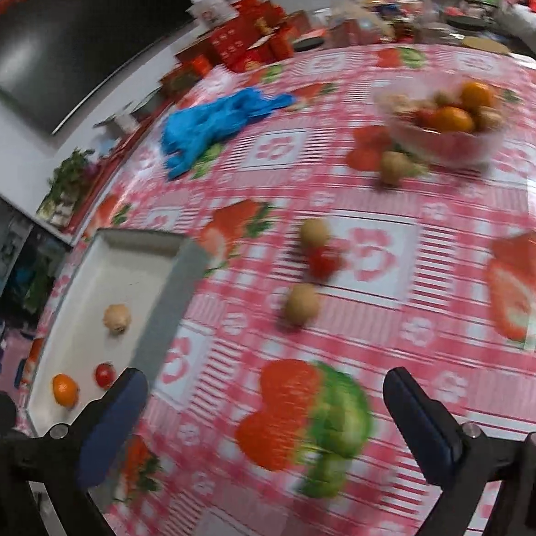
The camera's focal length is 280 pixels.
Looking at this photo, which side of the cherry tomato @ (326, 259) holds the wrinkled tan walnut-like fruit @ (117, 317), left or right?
left
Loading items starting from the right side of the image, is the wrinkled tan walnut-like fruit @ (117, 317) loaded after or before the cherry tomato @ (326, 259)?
after
